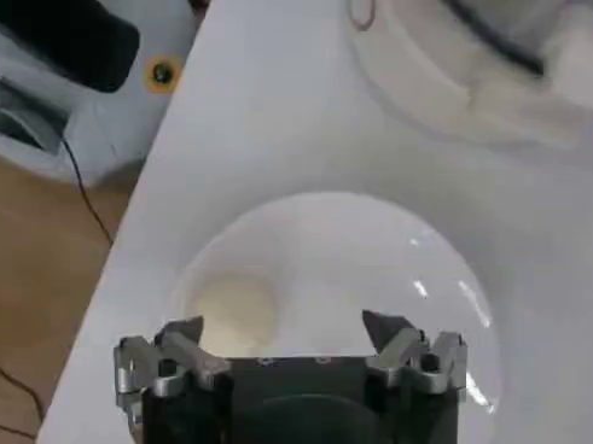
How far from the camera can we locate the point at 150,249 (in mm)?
355

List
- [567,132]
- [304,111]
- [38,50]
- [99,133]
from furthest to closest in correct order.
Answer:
[99,133], [38,50], [304,111], [567,132]

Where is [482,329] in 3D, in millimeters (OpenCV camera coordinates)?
(170, 100, 372)

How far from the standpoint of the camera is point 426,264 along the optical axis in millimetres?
373

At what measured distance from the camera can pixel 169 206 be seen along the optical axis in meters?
0.361

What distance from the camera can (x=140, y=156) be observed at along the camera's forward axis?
880mm

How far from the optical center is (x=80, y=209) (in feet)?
3.392

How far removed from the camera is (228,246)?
0.341 metres

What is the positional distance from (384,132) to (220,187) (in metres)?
0.171

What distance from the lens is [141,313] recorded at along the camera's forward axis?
34.9cm

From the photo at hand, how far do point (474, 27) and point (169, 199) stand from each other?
0.894 feet

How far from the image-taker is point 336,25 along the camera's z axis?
40.2 cm

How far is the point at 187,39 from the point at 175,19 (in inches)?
2.00

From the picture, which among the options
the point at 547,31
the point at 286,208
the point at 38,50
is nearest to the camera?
the point at 547,31

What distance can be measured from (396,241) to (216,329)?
0.181 meters

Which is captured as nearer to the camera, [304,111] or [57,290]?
[304,111]

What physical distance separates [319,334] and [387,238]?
0.109m

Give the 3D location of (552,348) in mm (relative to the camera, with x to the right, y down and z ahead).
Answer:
(251, 124, 402)

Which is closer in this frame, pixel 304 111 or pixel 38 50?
pixel 304 111

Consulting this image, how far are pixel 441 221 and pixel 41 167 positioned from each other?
0.848 m

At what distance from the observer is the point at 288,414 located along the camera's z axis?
4.22 inches

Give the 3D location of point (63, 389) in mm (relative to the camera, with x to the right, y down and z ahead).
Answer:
(-209, 150, 333)

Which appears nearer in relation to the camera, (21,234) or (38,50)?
(38,50)
